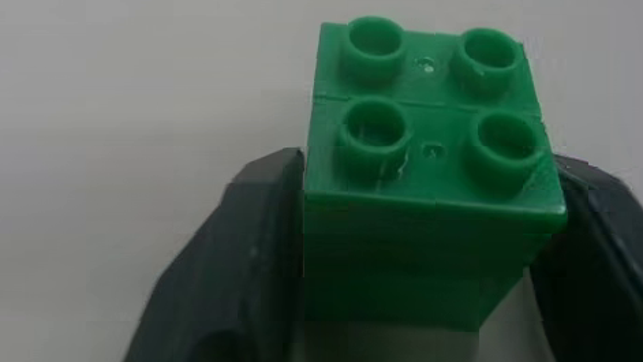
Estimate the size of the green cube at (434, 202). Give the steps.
Actual span ≈ 4.9 cm
Endpoints: (426, 325), (446, 35)
Span in the image = √((446 - 426)² + (325 - 35)²) = 291 px
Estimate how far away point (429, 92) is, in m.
0.083
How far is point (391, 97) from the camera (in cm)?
8.2
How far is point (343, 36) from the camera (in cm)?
8.4
